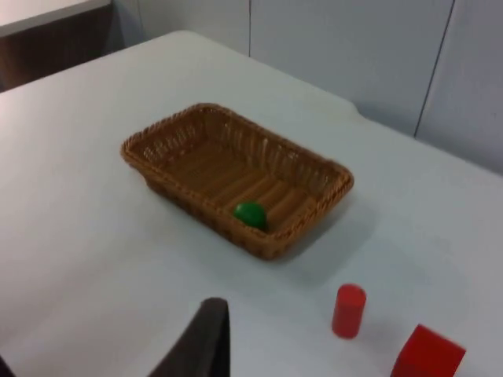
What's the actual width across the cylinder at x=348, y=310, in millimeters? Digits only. 29
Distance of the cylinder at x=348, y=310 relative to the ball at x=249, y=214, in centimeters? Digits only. 17.1
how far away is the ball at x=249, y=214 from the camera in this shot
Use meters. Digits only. 0.583
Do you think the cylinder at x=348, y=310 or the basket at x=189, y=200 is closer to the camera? cylinder
